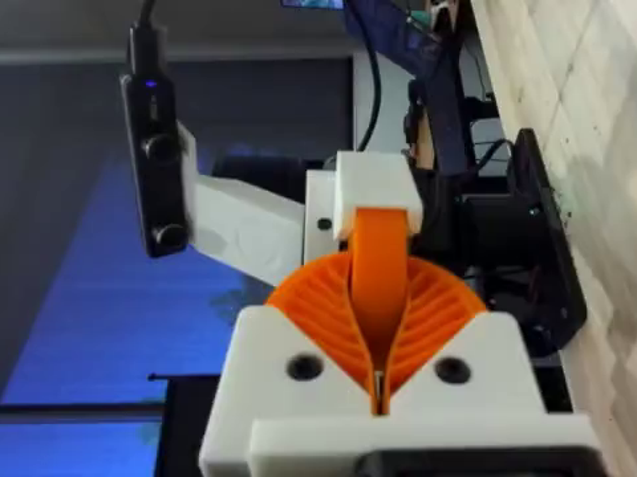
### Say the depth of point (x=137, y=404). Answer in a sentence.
Point (x=137, y=404) is at a depth of 5.7 feet.

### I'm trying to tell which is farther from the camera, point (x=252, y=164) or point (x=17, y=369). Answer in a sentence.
Comparing point (x=17, y=369) and point (x=252, y=164), the more distant object is point (x=17, y=369).

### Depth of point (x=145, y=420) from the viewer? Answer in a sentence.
From where the picture was taken, point (x=145, y=420) is about 5.6 feet away.

